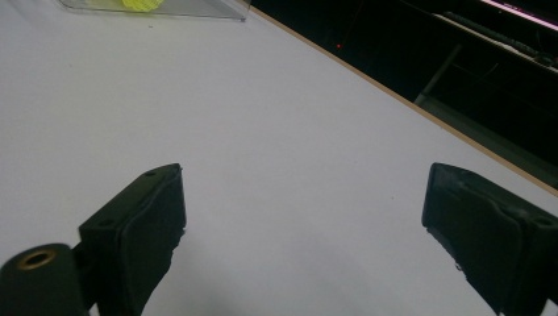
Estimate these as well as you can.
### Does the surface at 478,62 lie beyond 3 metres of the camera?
No.

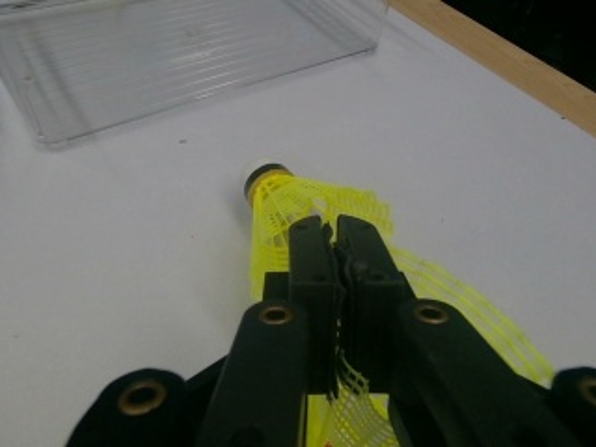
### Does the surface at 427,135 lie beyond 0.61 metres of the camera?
No.

